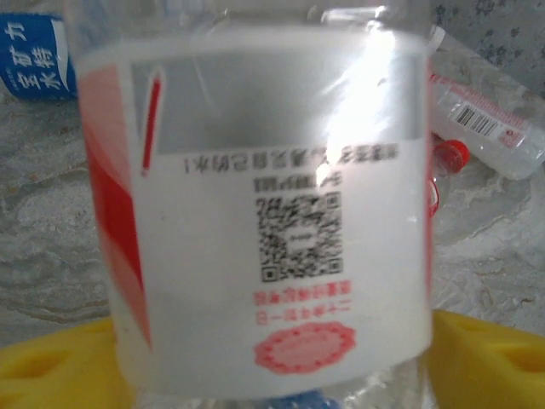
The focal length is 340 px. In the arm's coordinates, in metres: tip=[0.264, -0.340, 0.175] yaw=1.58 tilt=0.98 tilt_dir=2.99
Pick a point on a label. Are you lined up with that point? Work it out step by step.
Label: at (264, 274)
Spot straight below the gripper: (281, 330)
Gap right in the image ≈ -0.013 m
Gap up in the image ≈ 0.002 m
Image right, in the arm's axes = (cos(yaw), sin(yaw)) = (cos(1.58), sin(1.58)) = (-0.009, 1.000)
Image up, in the arm's axes = (-sin(yaw), cos(yaw)) = (-1.000, -0.009)
Move = gap right × image right + gap up × image up = -0.013 × (-0.009, 1.000) + 0.002 × (-1.000, -0.009) = (-0.002, -0.013) m
Target = tip + move = (0.264, -0.340) + (-0.002, -0.013) = (0.262, -0.353) m
Distance to move = √((-0.002)² + (-0.013)²) = 0.013 m
Lined up (within 0.02 m)? 0.013 < 0.02, so yes
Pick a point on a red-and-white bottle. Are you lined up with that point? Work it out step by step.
Red-and-white bottle: at (451, 153)
Spot straight below the gripper: (281, 330)
Gap right in the image ≈ 0.188 m
Gap up in the image ≈ 0.178 m
Image right, in the arm's axes = (cos(yaw), sin(yaw)) = (cos(1.58), sin(1.58)) = (-0.009, 1.000)
Image up, in the arm's axes = (-sin(yaw), cos(yaw)) = (-1.000, -0.009)
Move = gap right × image right + gap up × image up = 0.188 × (-0.009, 1.000) + 0.178 × (-1.000, -0.009) = (-0.180, 0.186) m
Target = tip + move = (0.264, -0.340) + (-0.180, 0.186) = (0.084, -0.154) m
Distance to move = √((-0.180)² + 0.186²) = 0.259 m
Lined up (within 0.02 m)? 0.259 ≥ 0.02, so no
